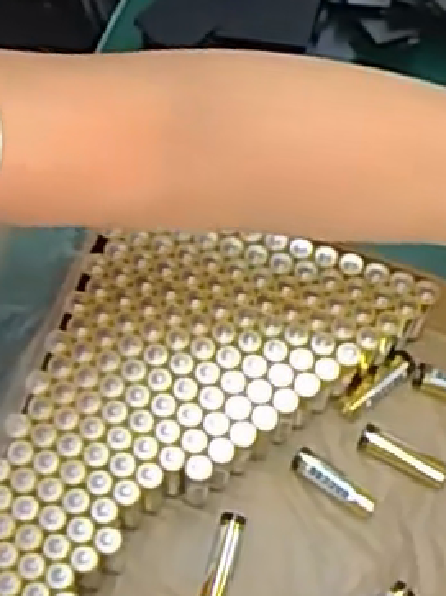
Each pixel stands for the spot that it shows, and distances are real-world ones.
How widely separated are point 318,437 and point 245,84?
0.20m

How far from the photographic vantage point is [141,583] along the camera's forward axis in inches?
20.02

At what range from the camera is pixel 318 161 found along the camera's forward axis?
449 millimetres

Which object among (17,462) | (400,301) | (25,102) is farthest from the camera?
(400,301)

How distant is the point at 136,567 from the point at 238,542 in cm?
5.4

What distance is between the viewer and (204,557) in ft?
1.69

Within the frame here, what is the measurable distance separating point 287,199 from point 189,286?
97 millimetres

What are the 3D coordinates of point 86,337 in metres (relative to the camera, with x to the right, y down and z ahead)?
(-0.071, 0.021, 0.522)

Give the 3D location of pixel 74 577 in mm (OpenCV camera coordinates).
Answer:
(-70, 130, 463)

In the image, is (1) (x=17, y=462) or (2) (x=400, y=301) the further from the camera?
(2) (x=400, y=301)

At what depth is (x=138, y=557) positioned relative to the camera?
516 mm

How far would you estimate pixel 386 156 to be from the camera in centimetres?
45.4

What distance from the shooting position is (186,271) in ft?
1.78

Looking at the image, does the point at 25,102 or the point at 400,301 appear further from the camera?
the point at 400,301

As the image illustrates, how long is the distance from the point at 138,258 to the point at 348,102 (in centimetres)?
14.9

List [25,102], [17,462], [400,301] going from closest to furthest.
[25,102], [17,462], [400,301]

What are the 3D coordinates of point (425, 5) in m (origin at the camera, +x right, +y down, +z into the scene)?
(0.125, -0.178, 0.657)

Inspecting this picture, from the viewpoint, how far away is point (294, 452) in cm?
54.6

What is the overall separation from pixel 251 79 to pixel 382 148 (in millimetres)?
64

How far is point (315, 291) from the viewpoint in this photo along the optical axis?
0.54 meters

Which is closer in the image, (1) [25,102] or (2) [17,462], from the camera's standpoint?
(1) [25,102]

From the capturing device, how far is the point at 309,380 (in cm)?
51.5

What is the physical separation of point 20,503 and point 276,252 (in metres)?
0.19
